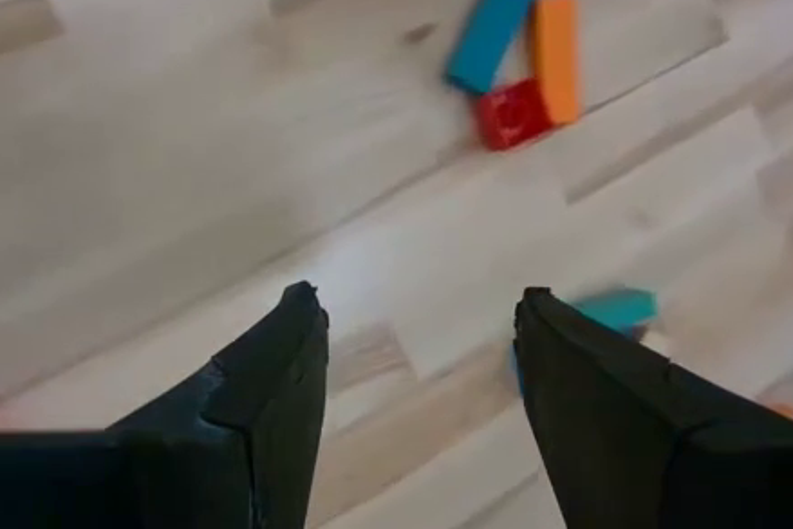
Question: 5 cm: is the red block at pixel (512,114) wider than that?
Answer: No

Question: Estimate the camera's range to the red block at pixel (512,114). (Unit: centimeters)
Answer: Its depth is about 31.6 cm.

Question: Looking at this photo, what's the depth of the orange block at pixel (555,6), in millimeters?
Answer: That's 329 mm.

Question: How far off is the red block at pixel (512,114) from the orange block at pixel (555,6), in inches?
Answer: Around 2.8 in.

